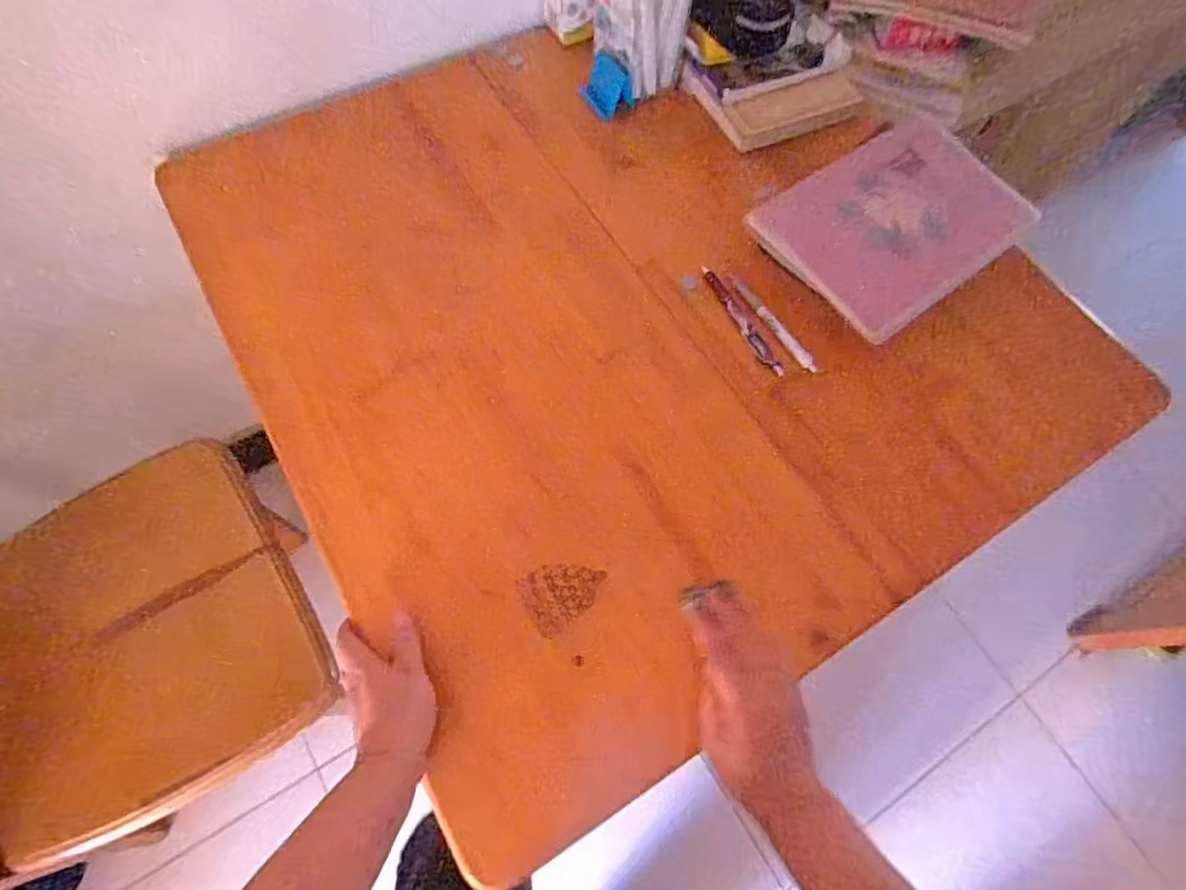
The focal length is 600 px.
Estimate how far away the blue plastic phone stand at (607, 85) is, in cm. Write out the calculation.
Edges: (604, 50), (604, 121)
Actual size ≈ 8.6 cm
Size in pixels = 121 - 50 = 71 px
Depth = focal length * actual size / size in pixels = 600 * 8.6 / 71 = 72.7 cm
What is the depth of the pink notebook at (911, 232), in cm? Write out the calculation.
Edges: (803, 283), (975, 157)
Actual size ≈ 22.2 cm
Size in pixels = sqrt((975 - 803)^2 + (283 - 157)^2) = 213 px
Depth = focal length * actual size / size in pixels = 600 * 22.2 / 213 = 62.5 cm
